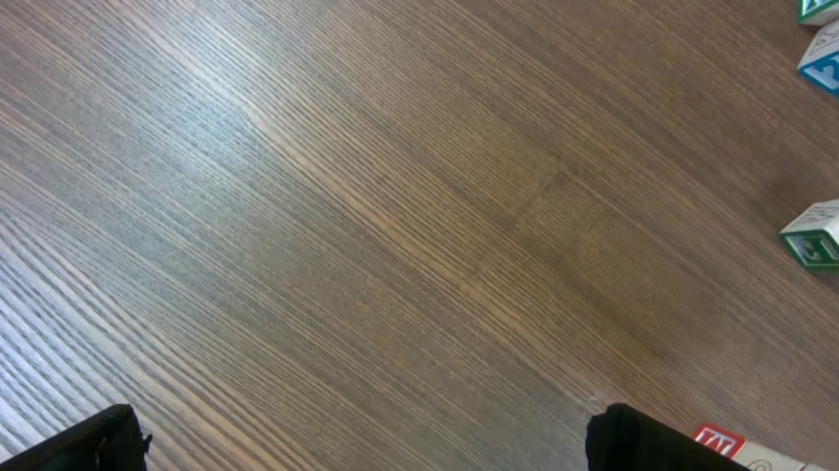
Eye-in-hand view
(1) Would a move to the left bring the gripper in line with the green-lettered cube at pixel column 812, row 234? Return JSON.
Solution: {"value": false}
(2) What forward distance along the gripper's axis separates the fingertips from the green-lettered cube at pixel column 812, row 234 in cm? A rough figure will do. Return JSON.
Solution: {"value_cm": 18}
